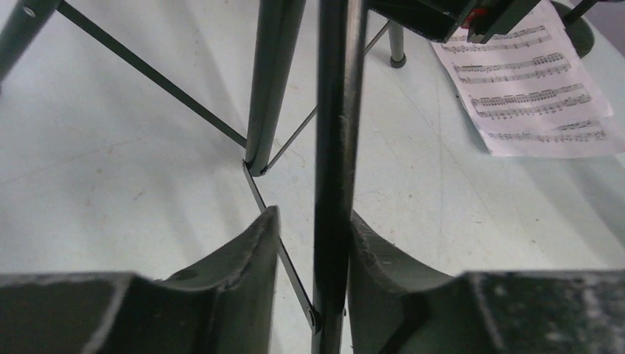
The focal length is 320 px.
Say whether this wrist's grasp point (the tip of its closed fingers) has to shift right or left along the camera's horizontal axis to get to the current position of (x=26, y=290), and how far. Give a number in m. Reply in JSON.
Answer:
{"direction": "left", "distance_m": 0.029}

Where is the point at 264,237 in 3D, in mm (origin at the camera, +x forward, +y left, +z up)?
(106, 17, -20)

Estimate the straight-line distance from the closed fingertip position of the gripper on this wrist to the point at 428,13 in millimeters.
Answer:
128

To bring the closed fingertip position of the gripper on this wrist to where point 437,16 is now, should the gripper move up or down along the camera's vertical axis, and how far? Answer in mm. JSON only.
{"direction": "up", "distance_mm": 106}

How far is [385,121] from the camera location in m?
0.34

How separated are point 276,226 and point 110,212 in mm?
177

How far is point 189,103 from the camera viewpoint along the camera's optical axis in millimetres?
287

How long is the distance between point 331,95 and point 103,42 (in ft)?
0.99

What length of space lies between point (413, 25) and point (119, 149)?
0.24 metres

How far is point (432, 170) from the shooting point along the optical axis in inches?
12.83

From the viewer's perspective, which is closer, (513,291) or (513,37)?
(513,291)

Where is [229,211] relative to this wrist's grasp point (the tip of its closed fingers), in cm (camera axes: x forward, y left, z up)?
(11.1, 6.8, -0.9)

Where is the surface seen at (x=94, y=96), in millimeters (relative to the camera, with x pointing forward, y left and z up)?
(274, 191, 71)

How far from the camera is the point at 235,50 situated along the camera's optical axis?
1.083ft

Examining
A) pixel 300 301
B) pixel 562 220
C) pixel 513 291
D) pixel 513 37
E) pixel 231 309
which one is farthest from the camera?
pixel 513 37

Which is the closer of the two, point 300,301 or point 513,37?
point 300,301

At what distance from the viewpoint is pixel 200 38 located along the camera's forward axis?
32.6 centimetres

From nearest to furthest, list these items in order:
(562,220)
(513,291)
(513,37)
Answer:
(513,291) → (562,220) → (513,37)

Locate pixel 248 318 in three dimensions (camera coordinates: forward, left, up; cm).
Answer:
(7.9, 1.7, -3.5)

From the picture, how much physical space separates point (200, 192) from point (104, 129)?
0.320 ft

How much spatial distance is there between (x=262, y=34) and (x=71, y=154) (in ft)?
0.68

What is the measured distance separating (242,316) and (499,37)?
1.697 ft

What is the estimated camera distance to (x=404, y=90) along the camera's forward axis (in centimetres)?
36.3

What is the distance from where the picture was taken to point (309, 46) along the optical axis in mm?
357

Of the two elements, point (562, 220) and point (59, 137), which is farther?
point (562, 220)

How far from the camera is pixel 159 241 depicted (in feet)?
0.78

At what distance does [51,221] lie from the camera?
0.747ft
